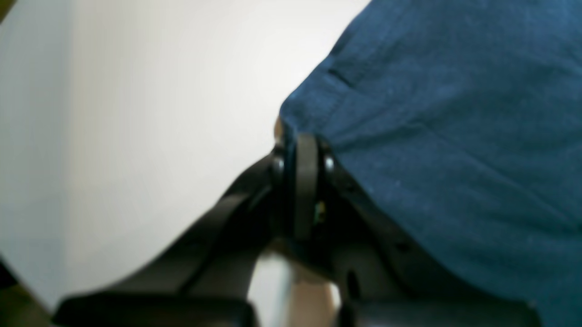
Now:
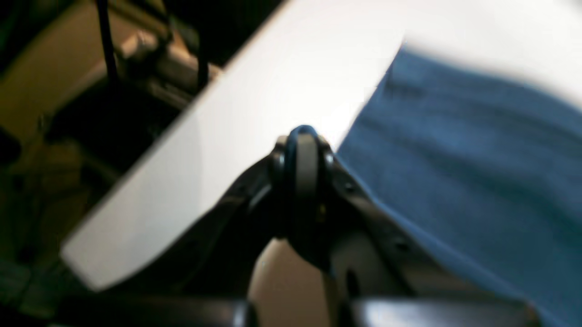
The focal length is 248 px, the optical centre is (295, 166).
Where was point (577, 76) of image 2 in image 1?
out of view
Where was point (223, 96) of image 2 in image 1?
out of view
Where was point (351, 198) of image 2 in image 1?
on the gripper
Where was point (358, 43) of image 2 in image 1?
out of view
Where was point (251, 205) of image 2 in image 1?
on the gripper
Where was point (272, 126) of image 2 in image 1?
out of view
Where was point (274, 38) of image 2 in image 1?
out of view
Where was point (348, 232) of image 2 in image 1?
on the gripper
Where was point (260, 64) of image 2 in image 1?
out of view
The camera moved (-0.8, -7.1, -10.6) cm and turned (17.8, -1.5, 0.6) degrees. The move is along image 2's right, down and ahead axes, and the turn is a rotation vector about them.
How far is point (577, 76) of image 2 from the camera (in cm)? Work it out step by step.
In image 1: out of view, so can't triangulate
Depth ≈ 29.7 cm
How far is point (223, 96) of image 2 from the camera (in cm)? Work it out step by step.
In image 1: out of view, so can't triangulate
Depth ≈ 33.6 cm
